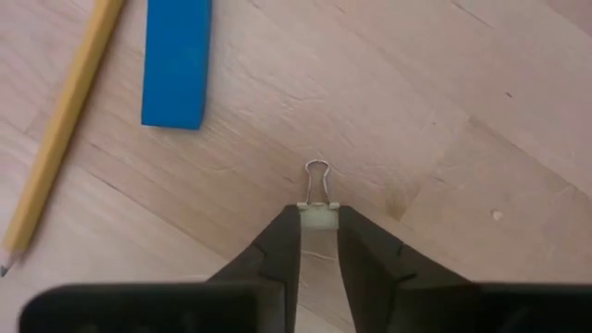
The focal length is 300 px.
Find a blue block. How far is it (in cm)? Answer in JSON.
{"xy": [176, 60], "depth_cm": 10.0}
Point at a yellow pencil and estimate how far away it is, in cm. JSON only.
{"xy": [60, 129], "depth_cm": 10.3}
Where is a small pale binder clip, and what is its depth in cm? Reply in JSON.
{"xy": [318, 215], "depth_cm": 10.5}
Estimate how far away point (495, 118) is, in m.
0.108
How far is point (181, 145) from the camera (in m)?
0.108
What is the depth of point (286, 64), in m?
0.106
